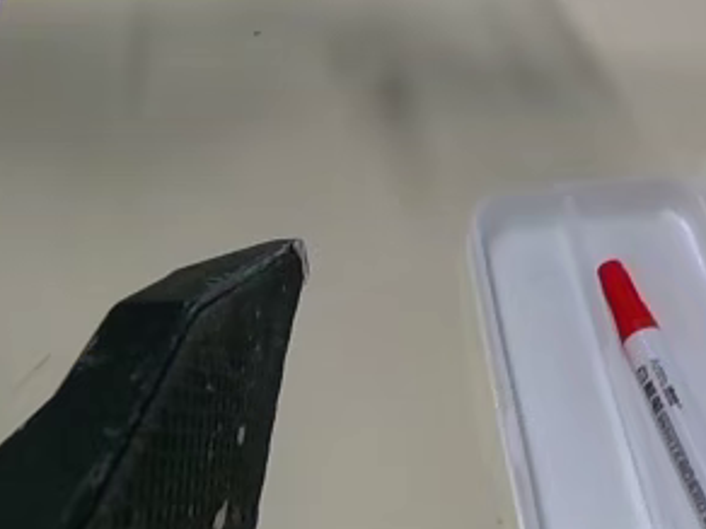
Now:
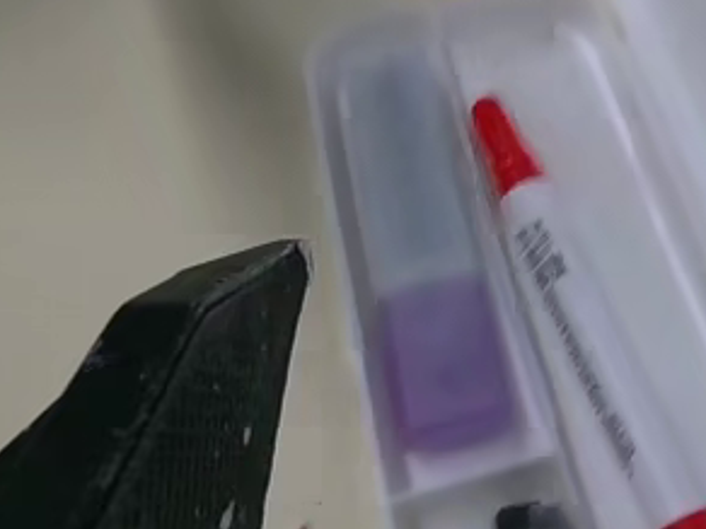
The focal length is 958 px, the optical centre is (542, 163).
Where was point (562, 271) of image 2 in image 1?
[674, 400]
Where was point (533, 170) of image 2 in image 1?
[649, 320]
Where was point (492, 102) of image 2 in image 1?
[614, 266]
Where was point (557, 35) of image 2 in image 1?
[665, 218]
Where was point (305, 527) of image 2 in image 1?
out of view
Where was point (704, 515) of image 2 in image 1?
out of view
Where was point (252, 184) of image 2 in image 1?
[419, 312]
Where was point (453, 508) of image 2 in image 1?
out of view
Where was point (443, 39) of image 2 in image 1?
[572, 214]
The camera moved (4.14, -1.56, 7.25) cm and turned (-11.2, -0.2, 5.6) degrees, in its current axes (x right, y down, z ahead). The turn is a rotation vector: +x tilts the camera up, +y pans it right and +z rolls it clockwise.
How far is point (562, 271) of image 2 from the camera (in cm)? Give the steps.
In image 1: (674, 400)
Lens distortion: small
Corrected for the turn = (674, 400) rotated by (11.2, 0.2, -5.6) degrees = (687, 195)
Parallax in x = 687 − 562 = 125 px
Pixels from centre = 687 − 542 = 145 px
Depth = (focal length × move right − pixels from centre × move ahead) / parallax = (958 × 4.14 − 145 × 7.25) / 125 = (3966.12 − 1051.25) / 125 = 2914.87 / 125 = 23.3 cm
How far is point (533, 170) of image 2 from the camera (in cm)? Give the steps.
In image 1: (649, 320)
Lens distortion: small
Corrected for the turn = (649, 320) rotated by (11.2, 0.2, -5.6) degrees = (657, 120)
Parallax in x = 657 − 533 = 124 px
Pixels from centre = 657 − 542 = 115 px
Depth = (focal length × move right − pixels from centre × move ahead) / parallax = (958 × 4.14 − 115 × 7.25) / 124 = (3966.12 − 833.75) / 124 = 3132.37 / 124 = 25.3 cm
